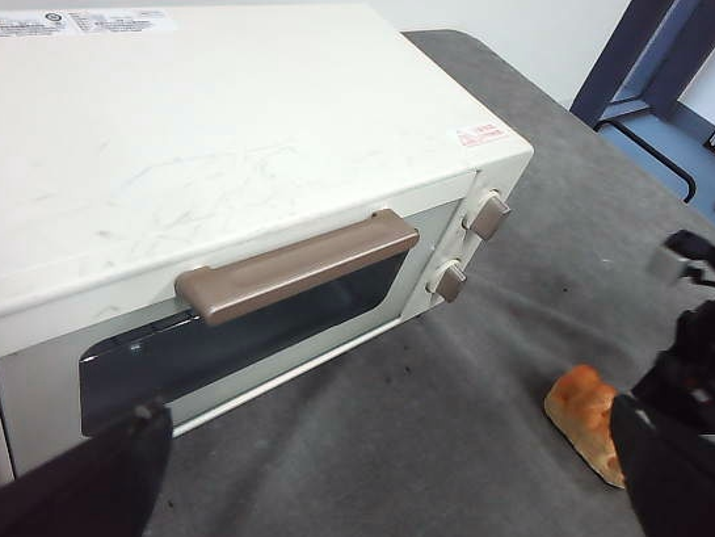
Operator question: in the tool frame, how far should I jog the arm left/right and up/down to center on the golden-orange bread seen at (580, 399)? 15.9 centimetres to the right, then 21.0 centimetres down
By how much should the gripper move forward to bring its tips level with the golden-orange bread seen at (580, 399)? about 33.5 centimetres
